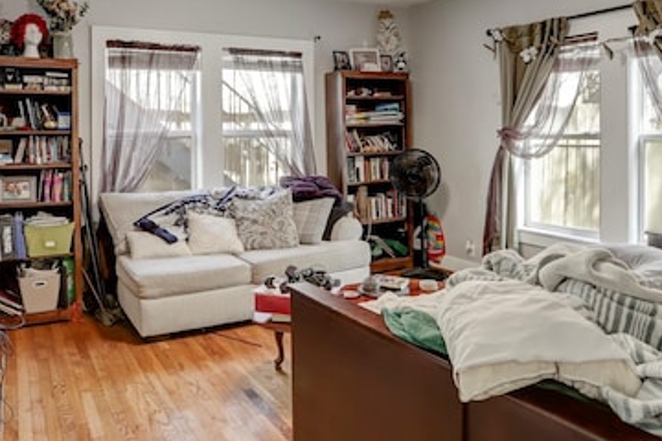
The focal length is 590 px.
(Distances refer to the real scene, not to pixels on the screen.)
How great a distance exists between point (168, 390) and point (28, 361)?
96 cm

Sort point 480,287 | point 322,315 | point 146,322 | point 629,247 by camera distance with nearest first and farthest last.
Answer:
point 480,287 → point 322,315 → point 629,247 → point 146,322

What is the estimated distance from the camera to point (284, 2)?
495 cm

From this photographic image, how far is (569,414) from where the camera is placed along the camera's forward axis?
1054 millimetres

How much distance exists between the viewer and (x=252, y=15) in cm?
482

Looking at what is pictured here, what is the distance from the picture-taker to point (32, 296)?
3.94 metres

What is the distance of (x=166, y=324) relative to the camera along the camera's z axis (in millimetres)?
3653

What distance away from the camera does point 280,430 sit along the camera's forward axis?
262 centimetres

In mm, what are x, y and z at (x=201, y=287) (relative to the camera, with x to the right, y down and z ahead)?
(-802, 405, 3742)

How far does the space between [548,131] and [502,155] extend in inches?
16.4

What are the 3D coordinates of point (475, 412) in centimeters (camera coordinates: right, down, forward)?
(29, 38, 123)

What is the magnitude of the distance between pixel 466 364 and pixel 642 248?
6.04ft

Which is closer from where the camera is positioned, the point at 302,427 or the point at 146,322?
the point at 302,427

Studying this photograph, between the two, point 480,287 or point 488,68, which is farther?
point 488,68

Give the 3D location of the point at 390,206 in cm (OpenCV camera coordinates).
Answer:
(54, -14, 538)

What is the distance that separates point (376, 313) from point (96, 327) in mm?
2857

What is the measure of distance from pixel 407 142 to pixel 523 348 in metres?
4.43

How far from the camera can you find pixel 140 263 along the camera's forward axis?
151 inches

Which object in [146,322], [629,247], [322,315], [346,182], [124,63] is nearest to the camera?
[322,315]

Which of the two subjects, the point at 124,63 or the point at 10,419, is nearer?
the point at 10,419

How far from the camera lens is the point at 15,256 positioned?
12.7ft

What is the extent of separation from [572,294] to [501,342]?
0.32 m

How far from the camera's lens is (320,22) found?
5.13m
